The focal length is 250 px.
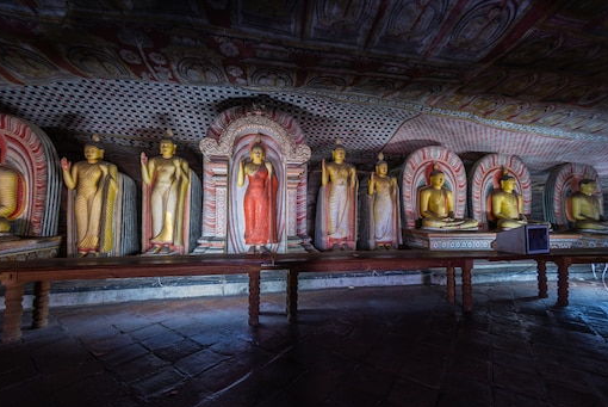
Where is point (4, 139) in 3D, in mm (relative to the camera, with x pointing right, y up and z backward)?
(-4602, 998, -4182)

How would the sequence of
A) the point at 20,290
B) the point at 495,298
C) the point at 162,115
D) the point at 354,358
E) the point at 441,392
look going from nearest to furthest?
1. the point at 441,392
2. the point at 354,358
3. the point at 20,290
4. the point at 495,298
5. the point at 162,115

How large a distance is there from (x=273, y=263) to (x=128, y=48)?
346 cm

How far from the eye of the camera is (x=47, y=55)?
365cm

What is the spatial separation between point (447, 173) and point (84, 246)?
726 centimetres

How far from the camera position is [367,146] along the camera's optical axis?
6160 mm

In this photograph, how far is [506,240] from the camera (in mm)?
3344

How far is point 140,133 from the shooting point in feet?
17.3

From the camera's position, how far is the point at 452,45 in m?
3.32

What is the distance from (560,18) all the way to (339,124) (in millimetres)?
3551

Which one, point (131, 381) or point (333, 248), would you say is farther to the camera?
point (333, 248)

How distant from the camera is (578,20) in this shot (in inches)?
110

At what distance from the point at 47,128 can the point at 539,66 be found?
27.7 ft

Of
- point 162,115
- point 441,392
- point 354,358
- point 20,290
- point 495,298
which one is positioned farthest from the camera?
point 162,115

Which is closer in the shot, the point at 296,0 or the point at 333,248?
the point at 296,0

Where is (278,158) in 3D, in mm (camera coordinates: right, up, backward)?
(-461, 875, -4908)

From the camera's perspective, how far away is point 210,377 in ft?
6.16

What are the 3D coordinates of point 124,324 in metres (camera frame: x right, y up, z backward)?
(-1.95, -1.33, -2.92)

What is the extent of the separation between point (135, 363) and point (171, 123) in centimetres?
437

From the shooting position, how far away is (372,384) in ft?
5.70

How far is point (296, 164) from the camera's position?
478 centimetres

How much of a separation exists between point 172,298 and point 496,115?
7.03 meters

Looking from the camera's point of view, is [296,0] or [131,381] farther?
[296,0]
